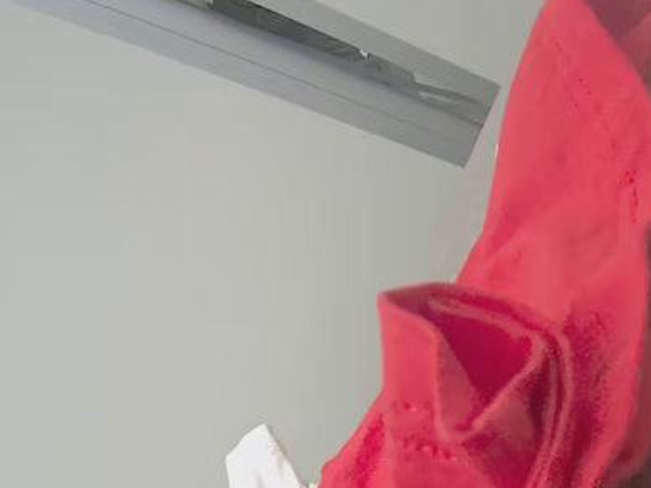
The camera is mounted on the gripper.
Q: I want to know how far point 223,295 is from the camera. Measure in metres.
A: Roughly 0.752 m.
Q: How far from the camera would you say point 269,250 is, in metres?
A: 0.730 m or so.
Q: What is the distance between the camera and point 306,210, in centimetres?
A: Point 306,210 sits about 71.0 cm away.
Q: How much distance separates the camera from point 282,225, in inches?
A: I'd estimate 28.3 in.
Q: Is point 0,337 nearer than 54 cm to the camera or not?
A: No
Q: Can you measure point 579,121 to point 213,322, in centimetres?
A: My estimate is 61.0 cm.
